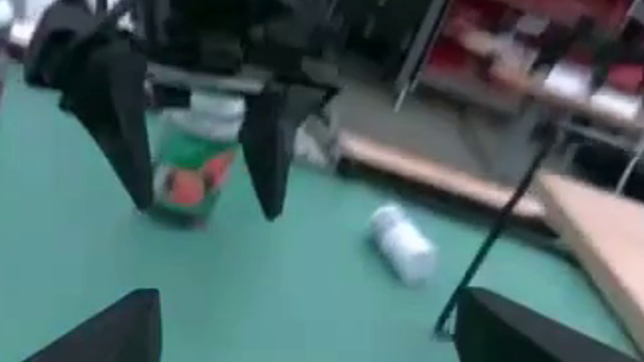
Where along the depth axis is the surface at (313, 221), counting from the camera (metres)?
Somewhere near 0.580 metres.
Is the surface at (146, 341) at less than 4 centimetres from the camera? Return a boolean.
False
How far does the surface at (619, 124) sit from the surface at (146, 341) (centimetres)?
~254.6 centimetres
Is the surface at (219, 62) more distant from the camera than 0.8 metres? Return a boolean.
False
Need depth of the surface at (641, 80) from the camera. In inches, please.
Approximately 104.3 inches.
